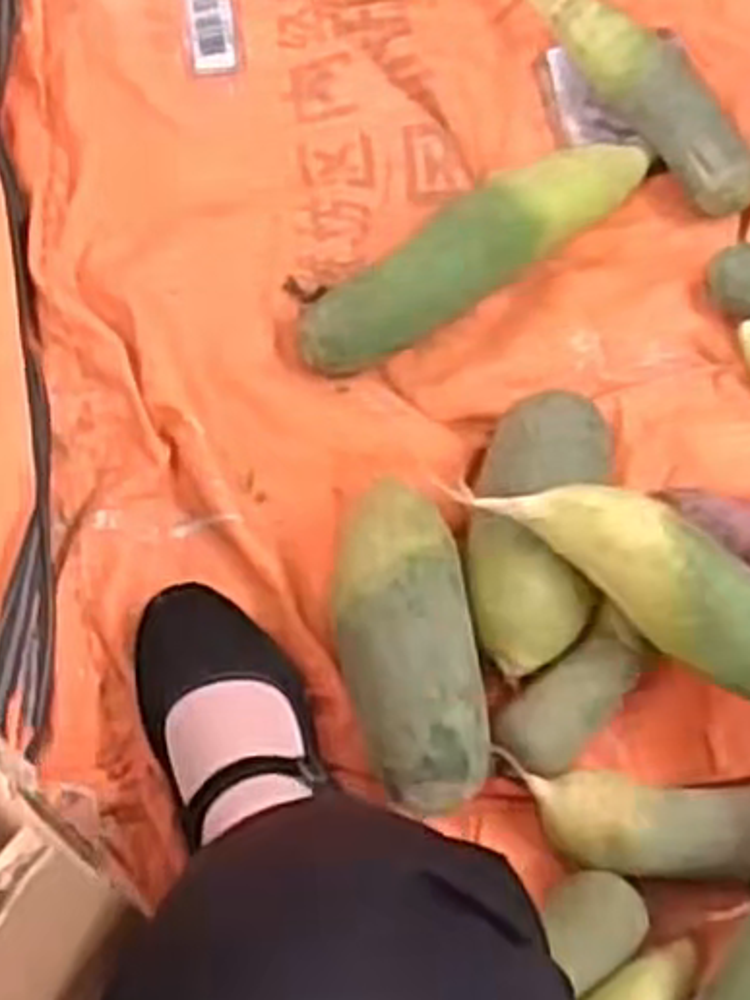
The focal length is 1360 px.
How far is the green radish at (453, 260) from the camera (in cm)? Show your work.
Endpoints: (305, 365), (633, 146)
Actual size ≈ 24.8 cm
Apparent size = sqrt((633 - 305)^2 + (365 - 146)^2) = 394 px
Distance from the camera = focal length * actual size / apparent size = 1360 * 24.8 / 394 = 85.6 cm
